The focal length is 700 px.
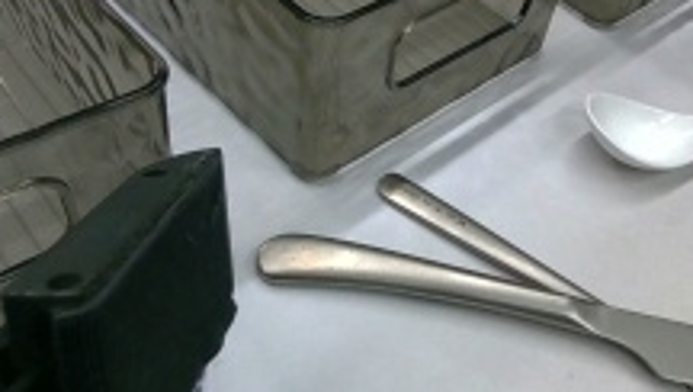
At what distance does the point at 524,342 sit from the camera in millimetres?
233

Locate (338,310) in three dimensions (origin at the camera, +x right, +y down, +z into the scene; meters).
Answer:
(-0.002, 0.037, 0.237)

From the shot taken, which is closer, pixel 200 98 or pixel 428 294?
pixel 428 294

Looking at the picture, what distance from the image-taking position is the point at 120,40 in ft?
0.68

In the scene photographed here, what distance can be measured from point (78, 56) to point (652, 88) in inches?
9.92

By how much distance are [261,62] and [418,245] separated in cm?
8.6

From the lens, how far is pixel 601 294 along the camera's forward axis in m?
0.25

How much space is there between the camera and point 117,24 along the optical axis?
0.20m

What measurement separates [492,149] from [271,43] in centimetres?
10.6

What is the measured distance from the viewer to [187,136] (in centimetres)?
28.2

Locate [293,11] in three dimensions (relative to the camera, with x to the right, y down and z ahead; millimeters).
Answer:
(-16, -57, 215)

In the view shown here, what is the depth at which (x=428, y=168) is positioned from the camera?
279 mm

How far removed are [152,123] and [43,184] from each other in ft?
0.10

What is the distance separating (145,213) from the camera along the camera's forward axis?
0.08 m

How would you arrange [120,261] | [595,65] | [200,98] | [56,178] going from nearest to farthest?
[120,261] < [56,178] < [200,98] < [595,65]

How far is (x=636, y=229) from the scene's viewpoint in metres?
0.27

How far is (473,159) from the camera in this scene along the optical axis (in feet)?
0.93

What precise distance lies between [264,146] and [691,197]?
0.585 ft

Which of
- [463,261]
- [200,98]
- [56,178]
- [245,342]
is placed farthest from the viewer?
[200,98]

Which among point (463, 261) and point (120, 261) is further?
point (463, 261)

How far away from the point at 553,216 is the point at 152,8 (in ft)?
0.62

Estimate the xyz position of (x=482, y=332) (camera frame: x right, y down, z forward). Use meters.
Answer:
(0.046, 0.046, 0.234)
